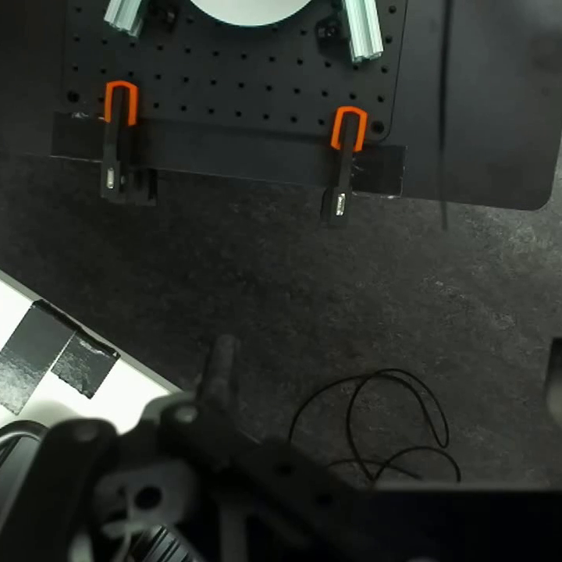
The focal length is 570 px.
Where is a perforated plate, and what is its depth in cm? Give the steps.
Location: (224, 71)
Edges: (65, 46), (396, 71)
Apparent span = sqrt((396 - 65)^2 + (71 - 46)^2) = 332 px
Real span ≈ 30.2 cm
Distance from the camera = focal length * real span / apparent span = 570 * 30.2 / 332 = 51.8 cm
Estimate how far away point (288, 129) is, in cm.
52.6
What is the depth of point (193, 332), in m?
1.366
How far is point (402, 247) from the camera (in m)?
1.317
